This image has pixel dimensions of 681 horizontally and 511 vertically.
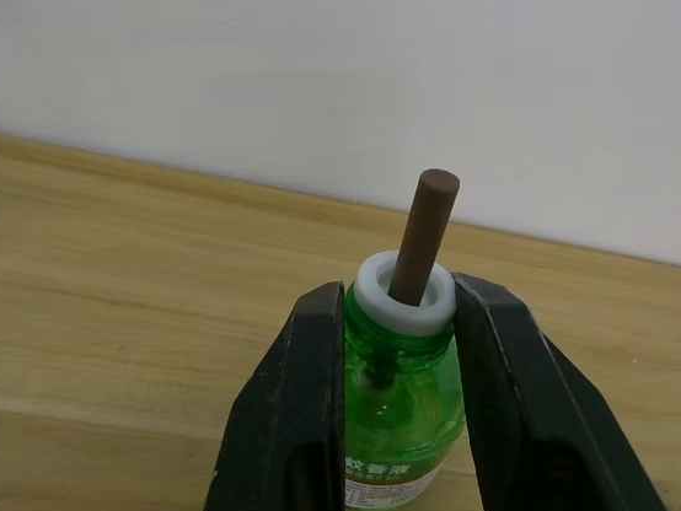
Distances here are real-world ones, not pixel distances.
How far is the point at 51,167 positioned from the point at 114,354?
0.104 meters

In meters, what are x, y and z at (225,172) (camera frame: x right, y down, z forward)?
(-0.054, -0.039, 0.227)

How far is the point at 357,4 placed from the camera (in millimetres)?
170

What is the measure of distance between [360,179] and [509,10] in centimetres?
9.3

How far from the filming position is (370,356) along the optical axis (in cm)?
9.1

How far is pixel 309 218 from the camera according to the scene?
0.212 meters

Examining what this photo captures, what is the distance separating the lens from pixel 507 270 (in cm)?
20.4

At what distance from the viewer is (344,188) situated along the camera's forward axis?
0.745 feet

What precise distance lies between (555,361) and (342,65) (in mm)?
153

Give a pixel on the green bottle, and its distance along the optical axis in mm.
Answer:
(397,423), 97 mm

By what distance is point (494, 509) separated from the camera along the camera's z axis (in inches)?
2.80

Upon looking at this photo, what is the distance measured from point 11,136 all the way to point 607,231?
288 mm

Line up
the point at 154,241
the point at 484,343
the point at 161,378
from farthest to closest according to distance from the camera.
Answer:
the point at 154,241 > the point at 161,378 > the point at 484,343

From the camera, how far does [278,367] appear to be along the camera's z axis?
0.230 ft

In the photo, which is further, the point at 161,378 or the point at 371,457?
the point at 161,378

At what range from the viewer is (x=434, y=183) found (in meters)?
0.079

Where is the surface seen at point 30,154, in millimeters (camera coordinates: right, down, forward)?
(-132, -43, 206)

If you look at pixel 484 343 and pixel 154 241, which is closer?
pixel 484 343
